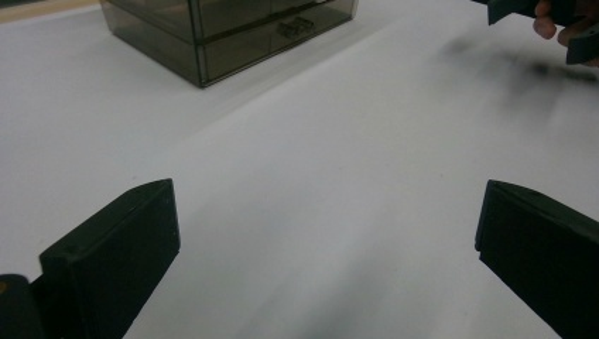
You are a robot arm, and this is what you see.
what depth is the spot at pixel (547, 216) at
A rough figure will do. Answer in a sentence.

The camera sees the spot at pixel (547, 216) at a depth of 7 centimeters.

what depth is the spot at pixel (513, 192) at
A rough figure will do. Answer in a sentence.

The camera sees the spot at pixel (513, 192) at a depth of 8 centimeters.

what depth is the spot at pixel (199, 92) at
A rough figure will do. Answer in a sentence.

The camera sees the spot at pixel (199, 92) at a depth of 24 centimeters.

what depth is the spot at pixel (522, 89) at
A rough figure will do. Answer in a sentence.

The camera sees the spot at pixel (522, 89) at a depth of 30 centimeters.

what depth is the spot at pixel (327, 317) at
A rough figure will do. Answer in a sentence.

The camera sees the spot at pixel (327, 317) at a depth of 14 centimeters.

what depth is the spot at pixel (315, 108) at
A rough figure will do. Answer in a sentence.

The camera sees the spot at pixel (315, 108) at a depth of 25 centimeters.

